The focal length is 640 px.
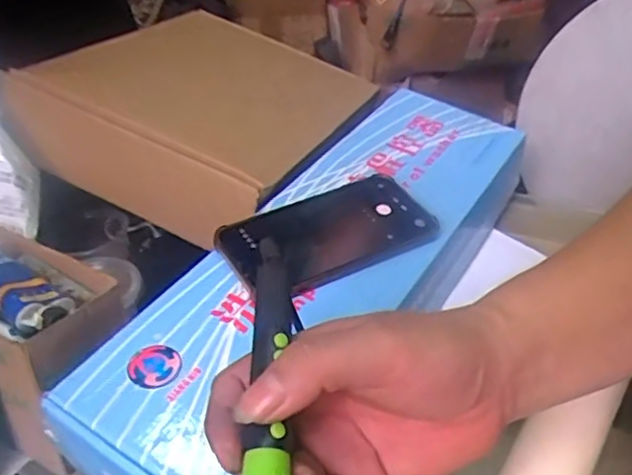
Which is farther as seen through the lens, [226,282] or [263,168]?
[263,168]

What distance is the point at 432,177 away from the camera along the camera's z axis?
23.17 inches

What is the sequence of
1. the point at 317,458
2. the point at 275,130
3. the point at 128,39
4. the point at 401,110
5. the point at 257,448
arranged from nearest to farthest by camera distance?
the point at 257,448
the point at 317,458
the point at 401,110
the point at 128,39
the point at 275,130

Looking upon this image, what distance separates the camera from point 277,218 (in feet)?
1.646

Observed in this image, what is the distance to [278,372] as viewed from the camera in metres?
0.258

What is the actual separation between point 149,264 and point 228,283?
24.3 cm

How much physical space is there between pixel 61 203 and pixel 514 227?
0.466m

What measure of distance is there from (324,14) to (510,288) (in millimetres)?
1251

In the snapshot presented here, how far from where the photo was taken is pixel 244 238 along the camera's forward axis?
1.599ft

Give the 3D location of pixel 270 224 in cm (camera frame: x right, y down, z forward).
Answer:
(-3.5, -1.0, 49.7)

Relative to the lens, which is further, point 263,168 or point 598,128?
point 263,168

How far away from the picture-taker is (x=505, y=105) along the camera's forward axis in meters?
1.470

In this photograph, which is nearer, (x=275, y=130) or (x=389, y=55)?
(x=275, y=130)

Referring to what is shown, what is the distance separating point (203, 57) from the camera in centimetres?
89.5

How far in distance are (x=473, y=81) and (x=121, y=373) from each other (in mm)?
1124

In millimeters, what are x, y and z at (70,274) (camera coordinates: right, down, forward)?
(-184, 28, 482)

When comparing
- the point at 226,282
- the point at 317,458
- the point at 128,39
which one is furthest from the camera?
the point at 128,39

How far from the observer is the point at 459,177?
1.929 ft

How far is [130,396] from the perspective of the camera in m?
0.389

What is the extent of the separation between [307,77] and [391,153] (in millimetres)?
361

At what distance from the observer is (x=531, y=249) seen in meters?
0.617

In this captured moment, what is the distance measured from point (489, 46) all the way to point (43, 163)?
3.103ft

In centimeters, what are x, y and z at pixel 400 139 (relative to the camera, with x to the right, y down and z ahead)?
(8.3, -9.7, 63.3)
